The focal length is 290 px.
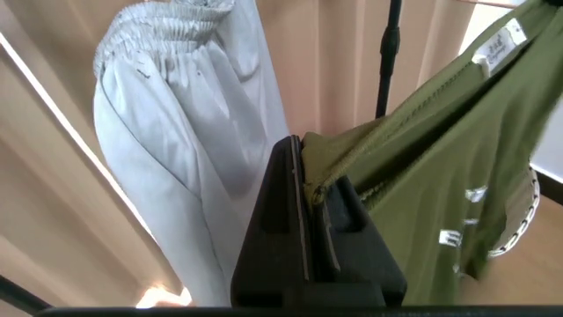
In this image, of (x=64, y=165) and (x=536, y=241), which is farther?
(x=536, y=241)

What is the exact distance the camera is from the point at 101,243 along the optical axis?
78.7 cm

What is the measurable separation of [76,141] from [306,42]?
594 millimetres

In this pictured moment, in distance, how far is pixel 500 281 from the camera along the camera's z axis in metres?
0.96

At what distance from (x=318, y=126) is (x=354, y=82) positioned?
175 mm

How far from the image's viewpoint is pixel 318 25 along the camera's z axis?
0.73 metres

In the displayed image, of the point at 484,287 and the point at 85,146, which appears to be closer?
the point at 85,146

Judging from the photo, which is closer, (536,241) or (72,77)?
(72,77)

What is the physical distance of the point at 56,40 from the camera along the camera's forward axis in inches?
20.34

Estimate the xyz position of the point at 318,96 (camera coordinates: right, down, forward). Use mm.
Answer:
(121, -184, 862)

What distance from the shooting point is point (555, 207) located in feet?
3.70

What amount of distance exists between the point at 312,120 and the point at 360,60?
22.4 centimetres

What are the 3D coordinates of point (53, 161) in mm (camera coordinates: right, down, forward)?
(-492, 9, 618)

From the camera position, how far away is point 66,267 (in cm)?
77.8

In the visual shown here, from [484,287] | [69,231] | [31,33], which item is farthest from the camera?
[484,287]

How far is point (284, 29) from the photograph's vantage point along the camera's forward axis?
0.70 meters

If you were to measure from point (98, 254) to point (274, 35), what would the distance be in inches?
30.32

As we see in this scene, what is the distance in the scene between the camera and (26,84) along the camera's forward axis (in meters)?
0.53

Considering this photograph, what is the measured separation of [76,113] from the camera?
59.5 cm

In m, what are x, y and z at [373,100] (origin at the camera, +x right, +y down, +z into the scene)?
(0.319, -0.191, 0.961)

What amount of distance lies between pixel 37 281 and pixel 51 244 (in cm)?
14.8

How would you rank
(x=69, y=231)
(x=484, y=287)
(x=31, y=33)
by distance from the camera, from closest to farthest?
(x=31, y=33)
(x=69, y=231)
(x=484, y=287)

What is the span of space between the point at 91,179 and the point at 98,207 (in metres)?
0.09
